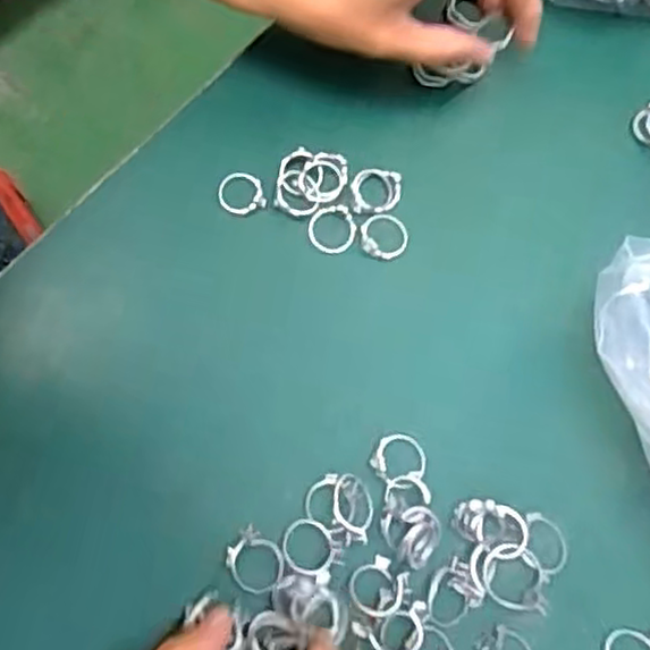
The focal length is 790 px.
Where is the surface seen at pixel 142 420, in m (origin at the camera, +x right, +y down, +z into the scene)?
(-0.081, 0.040, 0.350)

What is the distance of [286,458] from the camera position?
0.351 meters

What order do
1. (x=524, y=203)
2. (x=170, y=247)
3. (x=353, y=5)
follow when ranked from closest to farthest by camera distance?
(x=353, y=5) → (x=170, y=247) → (x=524, y=203)

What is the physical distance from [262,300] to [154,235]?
0.059 m

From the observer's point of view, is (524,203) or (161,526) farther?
(524,203)

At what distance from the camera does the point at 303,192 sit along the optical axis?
370 millimetres

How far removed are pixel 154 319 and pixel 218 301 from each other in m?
0.030

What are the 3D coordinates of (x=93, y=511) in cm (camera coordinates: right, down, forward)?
(-9.8, 7.5, 33.7)

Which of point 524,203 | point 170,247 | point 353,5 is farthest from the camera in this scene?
point 524,203

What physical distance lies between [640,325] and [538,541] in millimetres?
103

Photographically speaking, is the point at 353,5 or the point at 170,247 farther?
the point at 170,247

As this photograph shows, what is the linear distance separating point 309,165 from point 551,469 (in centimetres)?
16.7

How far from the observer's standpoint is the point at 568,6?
411mm

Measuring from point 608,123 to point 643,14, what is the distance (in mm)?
66

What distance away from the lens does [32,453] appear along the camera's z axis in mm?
337

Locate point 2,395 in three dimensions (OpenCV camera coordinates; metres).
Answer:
(-0.142, 0.030, 0.340)

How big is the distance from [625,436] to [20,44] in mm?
1047

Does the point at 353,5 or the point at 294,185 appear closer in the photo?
the point at 353,5

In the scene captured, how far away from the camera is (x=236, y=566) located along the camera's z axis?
13.28 inches

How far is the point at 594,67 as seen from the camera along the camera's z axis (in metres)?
0.415

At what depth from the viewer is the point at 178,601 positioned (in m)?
0.333

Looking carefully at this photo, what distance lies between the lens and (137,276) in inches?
14.08

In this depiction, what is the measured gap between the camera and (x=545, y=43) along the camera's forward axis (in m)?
0.411
